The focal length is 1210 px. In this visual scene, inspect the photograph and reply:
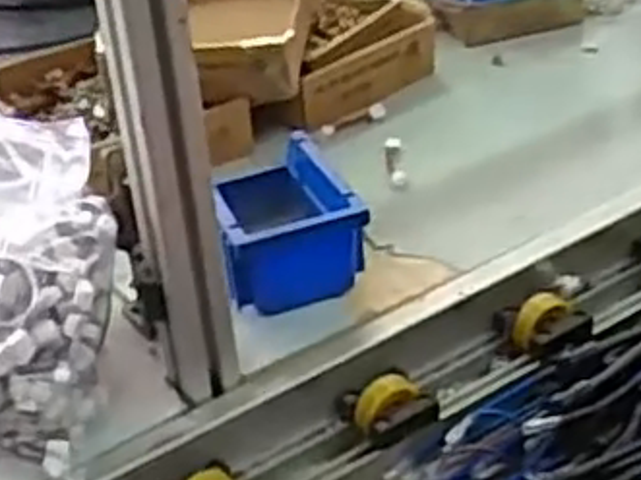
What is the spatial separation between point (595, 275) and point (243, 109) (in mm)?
331

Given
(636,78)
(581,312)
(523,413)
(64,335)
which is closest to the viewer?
(64,335)

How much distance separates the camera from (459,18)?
123.8cm

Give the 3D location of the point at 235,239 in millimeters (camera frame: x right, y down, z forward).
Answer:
(-59, -1, 837)

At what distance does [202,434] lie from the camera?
0.794m

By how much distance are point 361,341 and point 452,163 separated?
0.240 meters

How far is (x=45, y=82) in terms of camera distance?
1.141m

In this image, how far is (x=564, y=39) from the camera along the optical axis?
48.90 inches

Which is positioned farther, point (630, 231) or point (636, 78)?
point (636, 78)

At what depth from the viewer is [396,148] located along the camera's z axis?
1.062 metres

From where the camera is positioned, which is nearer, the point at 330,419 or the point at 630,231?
the point at 330,419

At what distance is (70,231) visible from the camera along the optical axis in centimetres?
77.3

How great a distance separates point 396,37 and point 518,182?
0.207 meters

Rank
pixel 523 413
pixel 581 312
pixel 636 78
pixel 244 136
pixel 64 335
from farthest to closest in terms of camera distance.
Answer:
1. pixel 636 78
2. pixel 244 136
3. pixel 581 312
4. pixel 523 413
5. pixel 64 335

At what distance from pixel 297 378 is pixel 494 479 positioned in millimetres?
149

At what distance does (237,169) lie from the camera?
3.247 ft

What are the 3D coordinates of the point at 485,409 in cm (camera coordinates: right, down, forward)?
(11.2, 11.5, 82.9)

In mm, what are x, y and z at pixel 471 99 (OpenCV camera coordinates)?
(142, -132, 1151)

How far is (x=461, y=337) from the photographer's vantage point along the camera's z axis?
0.901 meters

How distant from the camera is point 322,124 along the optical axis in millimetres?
1094

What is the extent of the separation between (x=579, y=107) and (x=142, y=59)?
0.597 metres

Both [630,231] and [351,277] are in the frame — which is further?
[630,231]

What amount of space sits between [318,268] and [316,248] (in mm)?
15
